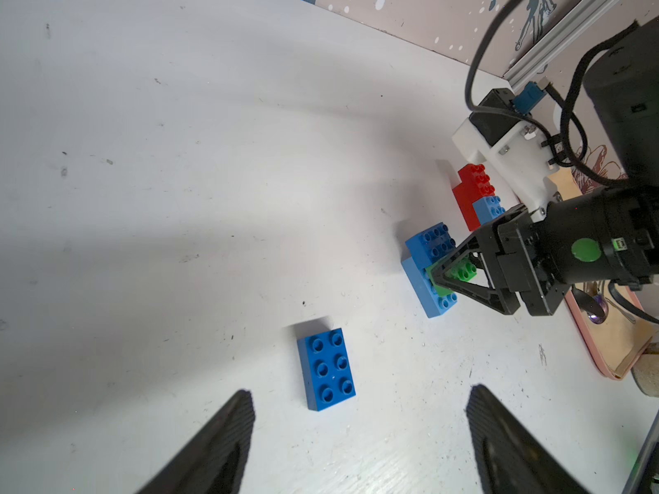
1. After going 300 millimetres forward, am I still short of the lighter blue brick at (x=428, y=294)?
no
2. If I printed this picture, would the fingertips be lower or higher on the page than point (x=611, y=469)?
higher
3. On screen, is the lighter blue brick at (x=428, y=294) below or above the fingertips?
above
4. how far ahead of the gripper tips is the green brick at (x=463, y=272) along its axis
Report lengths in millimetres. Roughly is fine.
about 163 millimetres
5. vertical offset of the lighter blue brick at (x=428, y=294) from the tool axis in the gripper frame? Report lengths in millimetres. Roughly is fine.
down by 86 millimetres
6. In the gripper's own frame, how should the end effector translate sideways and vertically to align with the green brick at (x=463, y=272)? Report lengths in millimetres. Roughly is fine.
right by 101 millimetres, down by 57 millimetres
